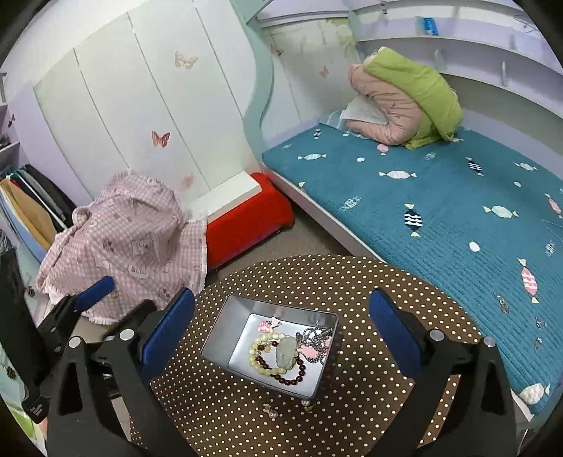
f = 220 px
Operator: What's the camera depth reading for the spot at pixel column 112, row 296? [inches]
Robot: approximately 25.6 in
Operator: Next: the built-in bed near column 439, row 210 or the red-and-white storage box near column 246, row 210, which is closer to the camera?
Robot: the built-in bed
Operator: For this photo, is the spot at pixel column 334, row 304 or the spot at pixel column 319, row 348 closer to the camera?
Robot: the spot at pixel column 319, row 348
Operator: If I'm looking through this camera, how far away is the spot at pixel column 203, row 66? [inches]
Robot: approximately 38.6 in
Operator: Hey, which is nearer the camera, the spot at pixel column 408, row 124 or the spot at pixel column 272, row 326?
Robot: the spot at pixel column 272, row 326
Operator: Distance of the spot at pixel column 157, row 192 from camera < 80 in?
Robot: yes
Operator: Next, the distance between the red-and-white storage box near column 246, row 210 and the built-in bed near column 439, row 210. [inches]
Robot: approximately 38.8 in
